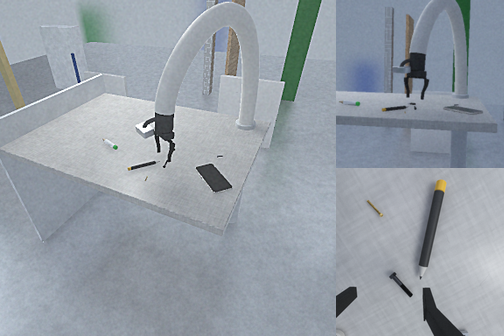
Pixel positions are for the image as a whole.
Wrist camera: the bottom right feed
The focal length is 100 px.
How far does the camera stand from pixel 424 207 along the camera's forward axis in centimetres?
13.4

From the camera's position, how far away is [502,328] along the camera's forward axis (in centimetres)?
15.4

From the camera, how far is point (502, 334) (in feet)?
0.509

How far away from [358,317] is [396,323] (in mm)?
56

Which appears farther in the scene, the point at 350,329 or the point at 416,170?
the point at 350,329

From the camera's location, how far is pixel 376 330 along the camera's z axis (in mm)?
151

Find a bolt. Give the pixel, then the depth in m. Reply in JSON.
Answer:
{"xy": [400, 284], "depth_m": 0.137}

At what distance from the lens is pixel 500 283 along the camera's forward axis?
14.7 centimetres

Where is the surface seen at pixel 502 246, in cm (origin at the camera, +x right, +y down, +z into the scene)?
(11.3, -0.7, 14.2)

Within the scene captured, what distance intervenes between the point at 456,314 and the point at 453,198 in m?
0.159

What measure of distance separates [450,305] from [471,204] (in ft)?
0.461

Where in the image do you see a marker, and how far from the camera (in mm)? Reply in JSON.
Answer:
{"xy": [432, 225], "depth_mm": 125}

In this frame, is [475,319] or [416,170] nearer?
[416,170]

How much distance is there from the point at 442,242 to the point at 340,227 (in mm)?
134

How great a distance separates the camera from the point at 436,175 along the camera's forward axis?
0.428 feet

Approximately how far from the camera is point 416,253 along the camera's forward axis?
0.461 ft

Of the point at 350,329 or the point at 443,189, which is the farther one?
the point at 350,329

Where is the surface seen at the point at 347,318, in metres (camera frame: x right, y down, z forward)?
(-0.104, 0.095, 0.148)

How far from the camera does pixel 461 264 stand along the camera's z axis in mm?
143
